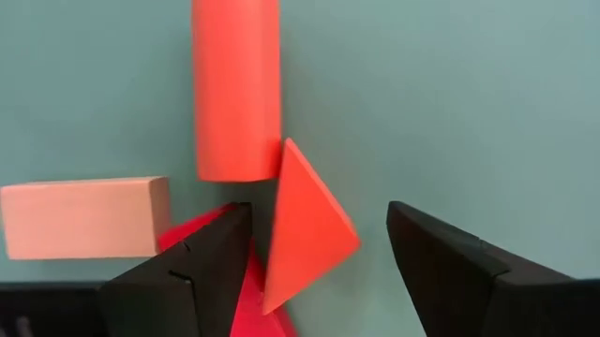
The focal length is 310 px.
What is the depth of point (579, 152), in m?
0.119
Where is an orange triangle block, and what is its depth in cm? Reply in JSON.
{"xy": [305, 225], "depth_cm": 10.0}
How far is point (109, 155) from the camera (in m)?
0.134
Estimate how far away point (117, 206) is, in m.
0.120
